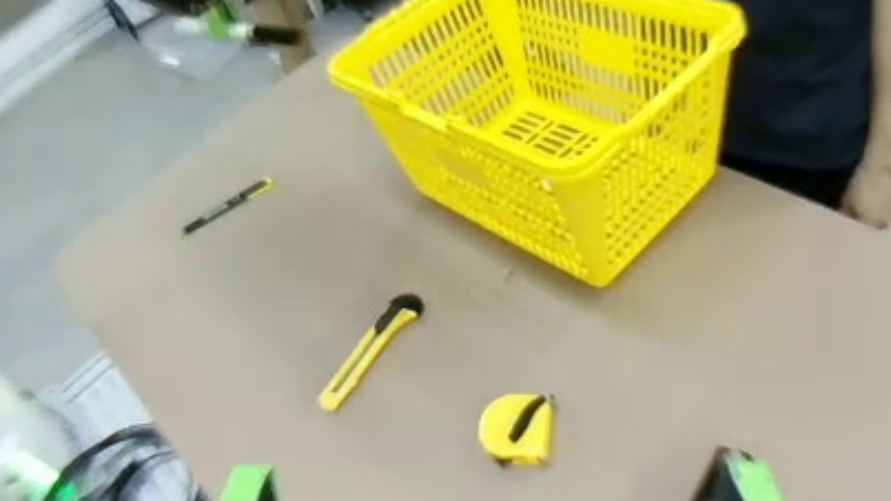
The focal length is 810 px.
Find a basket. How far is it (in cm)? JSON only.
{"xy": [544, 98], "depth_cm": 96.0}
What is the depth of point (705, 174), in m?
0.772
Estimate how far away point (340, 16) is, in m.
3.256
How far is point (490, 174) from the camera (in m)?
0.704
